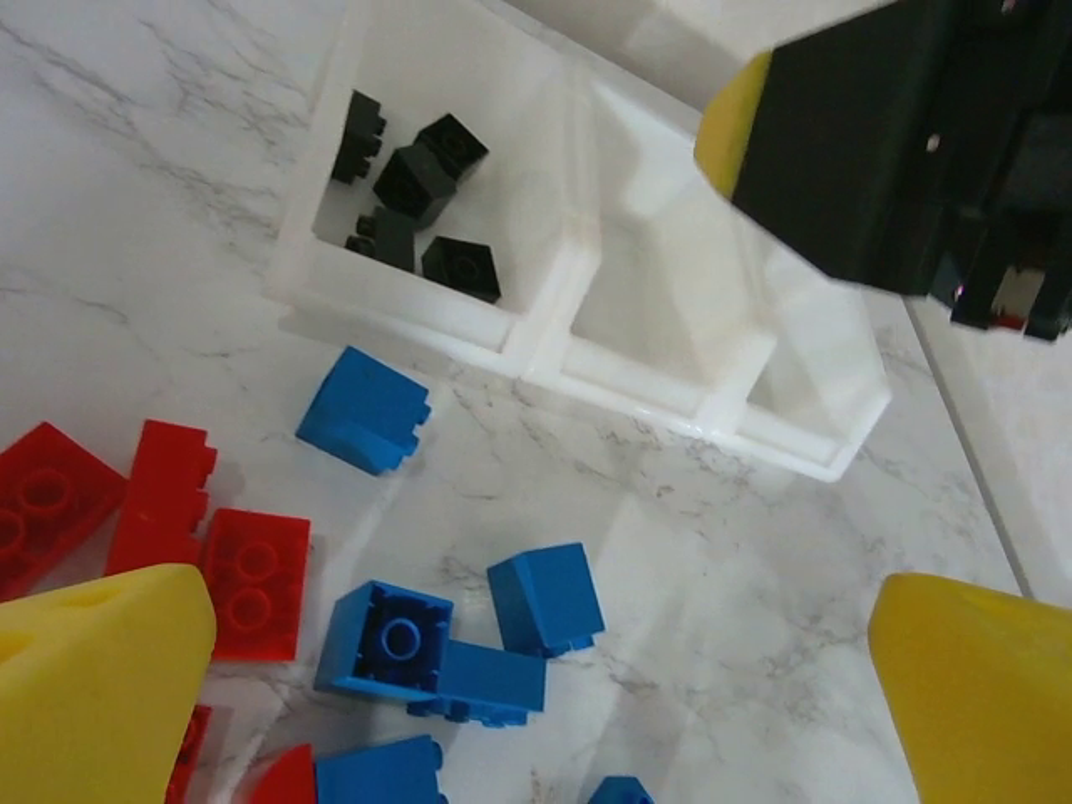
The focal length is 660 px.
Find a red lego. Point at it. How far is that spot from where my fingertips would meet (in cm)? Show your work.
Where the fingertips would meet: at (540, 603), depth ~ 9.5 cm
Red lego: at (255, 551), depth ~ 22.1 cm
Ahead = object depth - fingertip depth = 22.1 - 9.5 = 12.6 cm
Right of the fingertips ~ -9.5 cm
Down from the fingertips ~ 2.2 cm
Distance = sqrt(ahead**2 + right**2 + down**2) = sqrt(12.6**2 + (-9.5)**2 + 2.2**2) = 15.9 cm
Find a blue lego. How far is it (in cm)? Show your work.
Pixel: (365, 411)
Opposite edges: (320, 390), (417, 442)
Size in pixels = sqrt((417 - 320)**2 + (442 - 390)**2) = 110 px
Actual size ~ 4.3 cm
Depth = focal length * actual size / size in pixels = 660 * 4.3 / 110 = 25.8 cm
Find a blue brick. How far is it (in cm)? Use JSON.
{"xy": [386, 645], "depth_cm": 21.2}
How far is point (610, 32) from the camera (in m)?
0.56
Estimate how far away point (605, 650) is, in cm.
30.7
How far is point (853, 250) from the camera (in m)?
0.14
